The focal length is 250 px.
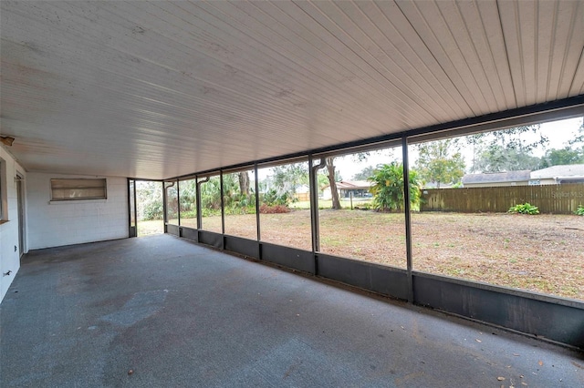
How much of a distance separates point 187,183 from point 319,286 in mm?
11777

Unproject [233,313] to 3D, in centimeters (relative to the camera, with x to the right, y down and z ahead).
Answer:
(-75, 152, 311)

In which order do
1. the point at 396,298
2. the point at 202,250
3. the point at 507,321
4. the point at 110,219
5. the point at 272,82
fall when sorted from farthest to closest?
the point at 110,219, the point at 202,250, the point at 396,298, the point at 507,321, the point at 272,82

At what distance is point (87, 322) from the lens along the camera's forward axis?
2930mm

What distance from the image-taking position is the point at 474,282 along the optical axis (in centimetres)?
279

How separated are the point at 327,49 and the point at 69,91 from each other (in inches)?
78.4

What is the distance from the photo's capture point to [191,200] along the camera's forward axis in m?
12.8

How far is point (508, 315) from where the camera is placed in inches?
102

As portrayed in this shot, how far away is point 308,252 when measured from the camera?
4.71 metres

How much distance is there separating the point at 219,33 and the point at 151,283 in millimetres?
4348

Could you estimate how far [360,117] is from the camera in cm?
277

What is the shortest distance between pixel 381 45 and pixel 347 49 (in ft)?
0.65

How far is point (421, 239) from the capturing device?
545 cm

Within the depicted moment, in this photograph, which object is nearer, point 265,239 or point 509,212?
point 509,212

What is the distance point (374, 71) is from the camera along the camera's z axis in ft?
5.65

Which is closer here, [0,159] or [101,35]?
[101,35]

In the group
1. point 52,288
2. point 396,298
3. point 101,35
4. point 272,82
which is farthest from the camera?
point 52,288

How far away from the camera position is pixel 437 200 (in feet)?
18.8

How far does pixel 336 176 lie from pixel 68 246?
9.91 m

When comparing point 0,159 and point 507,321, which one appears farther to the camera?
point 0,159

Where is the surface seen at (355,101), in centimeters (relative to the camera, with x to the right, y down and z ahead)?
(59, -86, 228)

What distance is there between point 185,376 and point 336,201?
8540mm

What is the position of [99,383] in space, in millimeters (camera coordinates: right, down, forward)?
(-1539, 1518, 1958)
